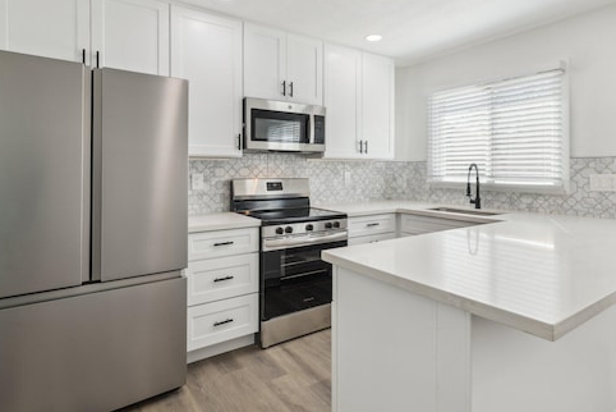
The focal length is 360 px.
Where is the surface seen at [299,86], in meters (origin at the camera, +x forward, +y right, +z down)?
(3.01, -0.06, -1.01)

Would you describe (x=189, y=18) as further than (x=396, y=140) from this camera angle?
No

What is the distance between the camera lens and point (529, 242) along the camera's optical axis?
164cm

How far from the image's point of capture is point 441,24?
8.97ft

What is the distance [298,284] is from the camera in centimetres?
270

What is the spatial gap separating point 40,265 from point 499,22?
10.7 feet

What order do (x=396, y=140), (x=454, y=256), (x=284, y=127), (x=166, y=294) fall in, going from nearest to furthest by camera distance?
(x=454, y=256) < (x=166, y=294) < (x=284, y=127) < (x=396, y=140)

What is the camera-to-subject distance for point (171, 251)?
205 centimetres

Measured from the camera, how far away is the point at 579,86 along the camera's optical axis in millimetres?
2474

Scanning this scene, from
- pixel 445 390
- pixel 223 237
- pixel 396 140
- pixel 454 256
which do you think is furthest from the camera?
pixel 396 140

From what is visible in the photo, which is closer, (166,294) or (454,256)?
(454,256)

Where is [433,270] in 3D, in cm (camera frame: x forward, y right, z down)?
(119, 42, 21)

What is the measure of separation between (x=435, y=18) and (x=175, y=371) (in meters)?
2.92

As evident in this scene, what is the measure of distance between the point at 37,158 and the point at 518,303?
1.94 metres

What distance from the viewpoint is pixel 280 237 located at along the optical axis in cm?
259

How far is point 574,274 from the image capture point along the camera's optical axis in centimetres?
112

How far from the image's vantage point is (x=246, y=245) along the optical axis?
8.27ft

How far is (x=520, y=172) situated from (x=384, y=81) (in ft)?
5.10

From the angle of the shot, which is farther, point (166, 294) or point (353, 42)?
point (353, 42)

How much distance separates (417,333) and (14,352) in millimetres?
1715

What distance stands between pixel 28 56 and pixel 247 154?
163cm

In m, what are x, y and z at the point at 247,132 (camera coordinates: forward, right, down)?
(2.75, -0.45, -0.56)

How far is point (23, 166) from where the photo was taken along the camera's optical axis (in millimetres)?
1651
